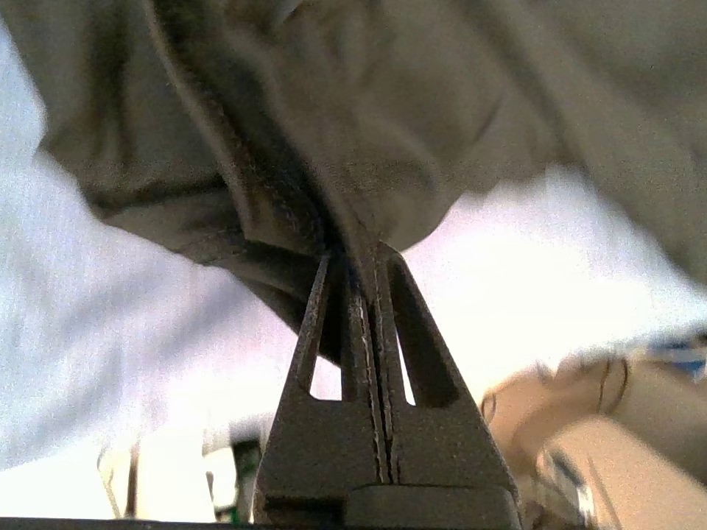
- What is the depth value of the spot at pixel <1, 393>? Use inches.
- 7.6 inches
- Give the depth of the spot at pixel <216, 453> relative to the camera. Use inches.
- 28.1 inches
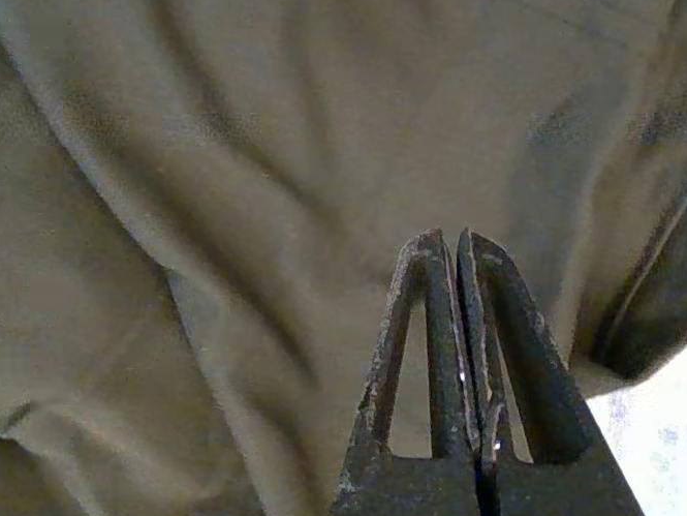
- What is the depth value of the spot at pixel <475, 164>? Use inches.
- 6.7 inches
- Give the depth of the garment located at <198, 140> relative to the camera. Use inches.
- 6.4 inches
